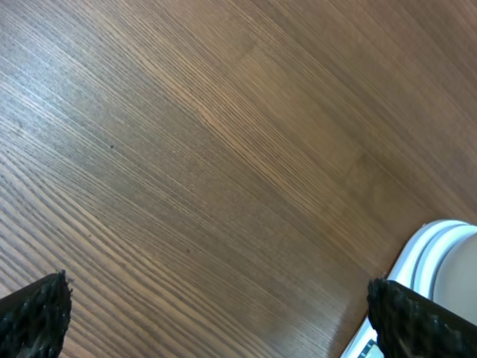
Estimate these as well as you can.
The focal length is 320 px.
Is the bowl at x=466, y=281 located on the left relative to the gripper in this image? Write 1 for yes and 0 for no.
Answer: 0
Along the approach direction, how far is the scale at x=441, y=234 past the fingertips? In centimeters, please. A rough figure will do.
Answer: 21 cm
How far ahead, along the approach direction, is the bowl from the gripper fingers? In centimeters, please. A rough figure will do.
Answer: 14 cm
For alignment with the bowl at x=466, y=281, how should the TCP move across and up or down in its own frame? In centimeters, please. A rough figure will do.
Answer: right: 21 cm, down: 13 cm
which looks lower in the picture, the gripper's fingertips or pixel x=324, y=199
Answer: the gripper's fingertips
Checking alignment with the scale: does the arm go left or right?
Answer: right
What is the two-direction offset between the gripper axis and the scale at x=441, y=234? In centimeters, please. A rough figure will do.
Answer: right: 23 cm, down: 13 cm
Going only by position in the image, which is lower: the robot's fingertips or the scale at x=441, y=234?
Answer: the robot's fingertips
